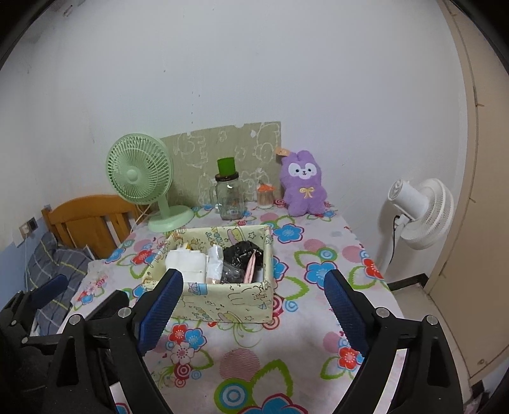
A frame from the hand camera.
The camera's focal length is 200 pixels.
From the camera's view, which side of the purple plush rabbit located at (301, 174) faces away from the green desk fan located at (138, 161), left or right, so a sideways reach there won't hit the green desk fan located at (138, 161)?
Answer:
right
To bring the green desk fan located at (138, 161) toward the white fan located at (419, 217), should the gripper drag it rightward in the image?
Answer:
yes
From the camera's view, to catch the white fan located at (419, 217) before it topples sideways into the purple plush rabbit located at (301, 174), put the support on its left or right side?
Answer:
left
